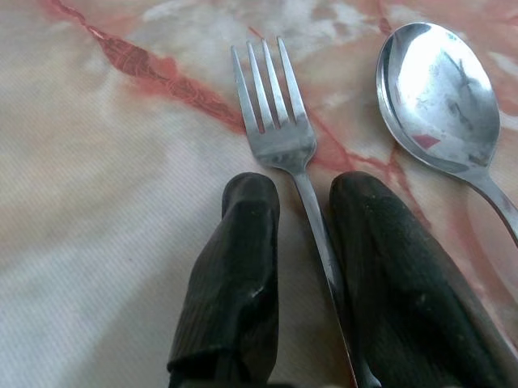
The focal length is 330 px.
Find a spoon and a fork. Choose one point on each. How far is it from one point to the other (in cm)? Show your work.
Spoon: pixel (434, 100), depth ≈ 11.8 cm
Fork: pixel (275, 128), depth ≈ 12.4 cm
Difference in the image plane ≈ 5.8 cm
Depth difference = 12.4 - 11.8 = 0.6 cm
Distance = √(difference in the image plane² + depth difference²) = √(5.8² + 0.6²) = 5.8 cm
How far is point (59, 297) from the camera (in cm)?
9.6
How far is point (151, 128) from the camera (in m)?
0.128
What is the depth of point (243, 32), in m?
0.154
